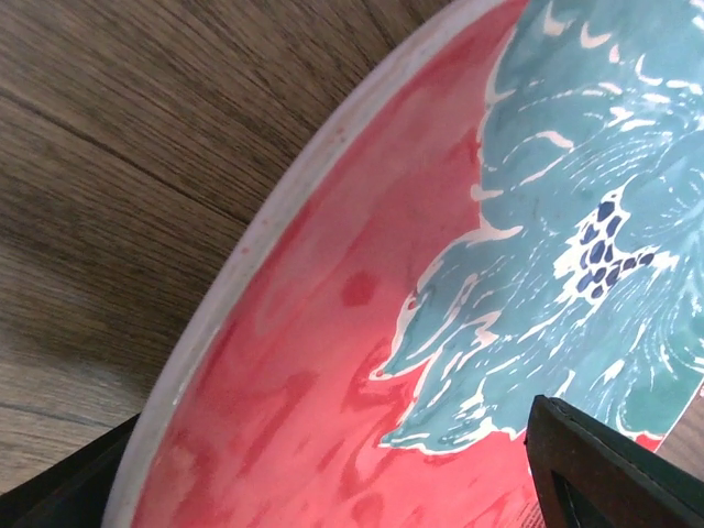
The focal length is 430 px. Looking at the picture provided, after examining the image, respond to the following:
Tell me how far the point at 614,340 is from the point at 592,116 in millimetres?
92

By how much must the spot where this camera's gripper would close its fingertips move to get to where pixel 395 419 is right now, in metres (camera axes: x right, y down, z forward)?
(0.010, 0.007, 0.023)

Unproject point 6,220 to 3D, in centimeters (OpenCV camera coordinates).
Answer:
(-6.5, -0.9, 7.9)

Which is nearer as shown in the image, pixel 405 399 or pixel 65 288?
pixel 65 288

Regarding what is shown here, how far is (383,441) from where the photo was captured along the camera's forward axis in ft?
0.39

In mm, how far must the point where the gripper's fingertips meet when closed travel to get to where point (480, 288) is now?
48

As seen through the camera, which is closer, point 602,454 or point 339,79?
point 602,454

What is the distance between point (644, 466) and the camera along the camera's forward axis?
6.1 centimetres

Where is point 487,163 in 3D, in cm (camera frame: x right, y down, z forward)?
(3.0, -2.4, 9.9)

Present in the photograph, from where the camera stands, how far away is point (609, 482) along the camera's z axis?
65mm

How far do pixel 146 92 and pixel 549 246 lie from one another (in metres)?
0.11

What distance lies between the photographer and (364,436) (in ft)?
0.38

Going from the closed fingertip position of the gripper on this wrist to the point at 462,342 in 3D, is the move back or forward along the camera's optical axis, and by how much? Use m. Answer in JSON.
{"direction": "forward", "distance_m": 0.024}

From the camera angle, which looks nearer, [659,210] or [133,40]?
[133,40]

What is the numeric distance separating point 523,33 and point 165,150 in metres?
0.08

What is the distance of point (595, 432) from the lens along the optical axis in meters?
0.07

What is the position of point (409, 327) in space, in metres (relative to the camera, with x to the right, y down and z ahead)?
(0.013, 0.015, 0.108)

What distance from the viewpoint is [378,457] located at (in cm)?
12.1

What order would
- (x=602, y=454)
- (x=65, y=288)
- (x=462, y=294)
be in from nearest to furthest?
(x=602, y=454) < (x=65, y=288) < (x=462, y=294)

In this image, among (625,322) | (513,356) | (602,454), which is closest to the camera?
(602,454)

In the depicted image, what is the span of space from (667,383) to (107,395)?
21.4 centimetres

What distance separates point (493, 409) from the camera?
0.14m

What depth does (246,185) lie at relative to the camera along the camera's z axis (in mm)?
95

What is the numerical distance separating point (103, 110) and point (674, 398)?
0.24 meters

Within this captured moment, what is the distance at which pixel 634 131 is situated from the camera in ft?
0.38

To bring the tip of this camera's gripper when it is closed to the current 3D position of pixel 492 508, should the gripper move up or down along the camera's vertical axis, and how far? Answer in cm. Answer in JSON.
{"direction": "down", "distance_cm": 5.7}
